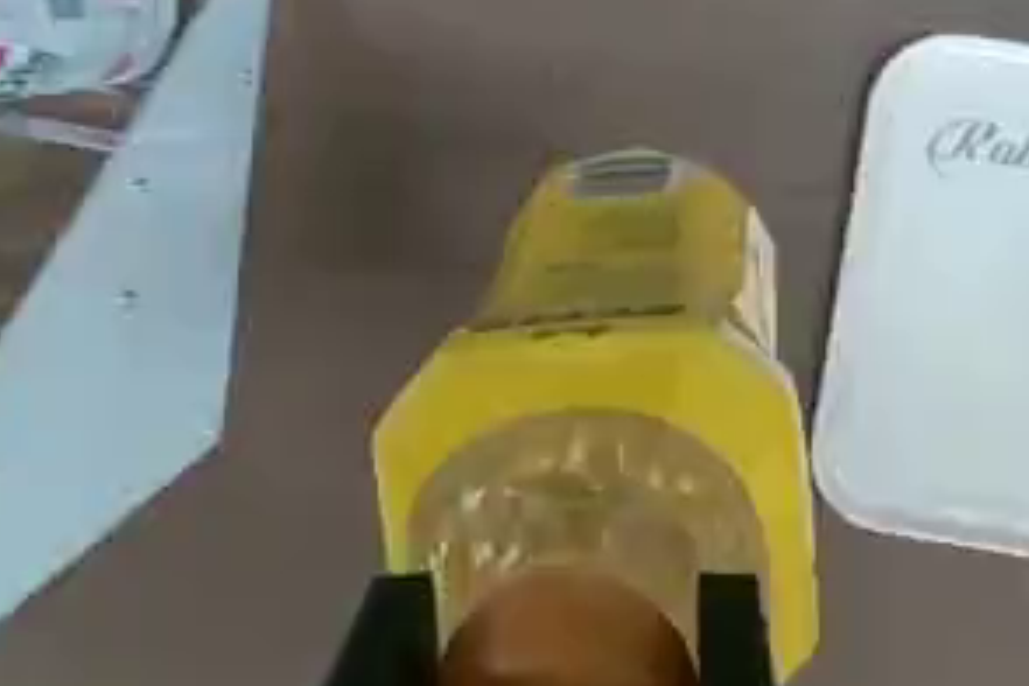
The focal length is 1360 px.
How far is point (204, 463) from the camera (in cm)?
63.7
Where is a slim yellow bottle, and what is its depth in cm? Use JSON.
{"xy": [593, 449], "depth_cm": 16.9}
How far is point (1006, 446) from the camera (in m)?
0.592
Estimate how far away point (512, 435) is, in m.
0.173
